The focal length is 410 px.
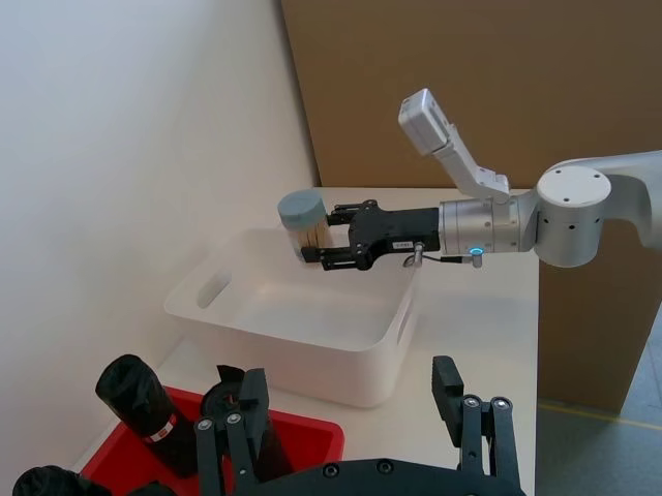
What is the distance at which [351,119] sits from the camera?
0.851m

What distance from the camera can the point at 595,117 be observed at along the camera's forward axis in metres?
0.678

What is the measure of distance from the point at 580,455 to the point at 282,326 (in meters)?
0.913

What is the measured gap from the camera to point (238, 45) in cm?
72.4

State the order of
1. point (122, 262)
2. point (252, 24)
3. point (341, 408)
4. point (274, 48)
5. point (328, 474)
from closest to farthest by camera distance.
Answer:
point (328, 474), point (341, 408), point (122, 262), point (252, 24), point (274, 48)

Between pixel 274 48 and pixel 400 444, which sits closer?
pixel 400 444

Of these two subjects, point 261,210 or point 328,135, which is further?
point 328,135

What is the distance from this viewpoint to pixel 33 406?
43.6 cm

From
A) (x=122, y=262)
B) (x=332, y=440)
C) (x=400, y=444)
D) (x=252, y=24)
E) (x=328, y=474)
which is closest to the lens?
(x=328, y=474)

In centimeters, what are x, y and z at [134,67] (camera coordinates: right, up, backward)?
(-26.3, 23.1, -53.5)

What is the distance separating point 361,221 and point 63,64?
0.378 m

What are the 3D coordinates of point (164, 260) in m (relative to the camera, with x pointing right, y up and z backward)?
(-0.248, -0.028, -0.598)

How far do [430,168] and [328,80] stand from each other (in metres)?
0.276

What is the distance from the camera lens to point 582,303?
3.015 ft

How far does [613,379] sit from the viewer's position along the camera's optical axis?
39.93 inches

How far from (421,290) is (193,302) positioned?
33.5 cm

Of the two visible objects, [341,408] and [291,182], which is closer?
[341,408]

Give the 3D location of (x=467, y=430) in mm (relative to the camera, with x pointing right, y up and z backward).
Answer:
(48, -68, -147)

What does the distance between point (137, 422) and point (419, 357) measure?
32.8 cm

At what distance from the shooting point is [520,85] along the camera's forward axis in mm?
691

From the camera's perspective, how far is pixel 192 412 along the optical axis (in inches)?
17.43

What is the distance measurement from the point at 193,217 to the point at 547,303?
811mm

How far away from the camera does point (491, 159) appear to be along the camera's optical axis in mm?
787
